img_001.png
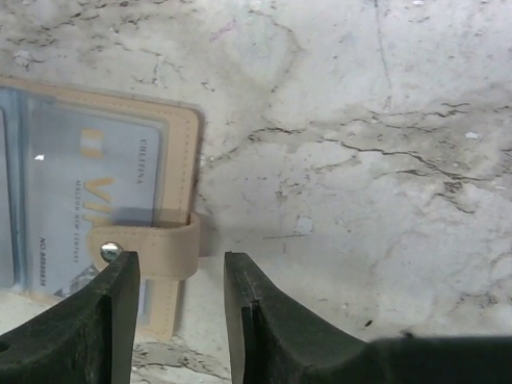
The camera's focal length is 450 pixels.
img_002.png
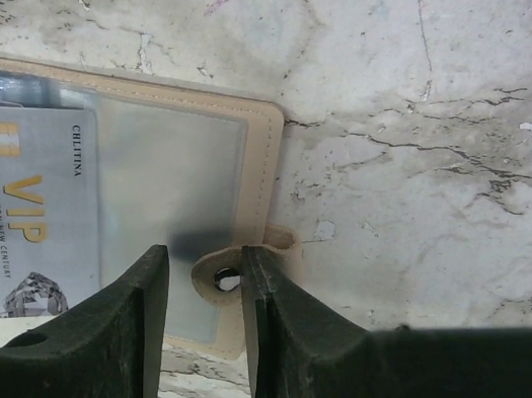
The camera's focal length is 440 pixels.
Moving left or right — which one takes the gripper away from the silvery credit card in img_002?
right

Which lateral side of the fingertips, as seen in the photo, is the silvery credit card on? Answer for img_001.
left

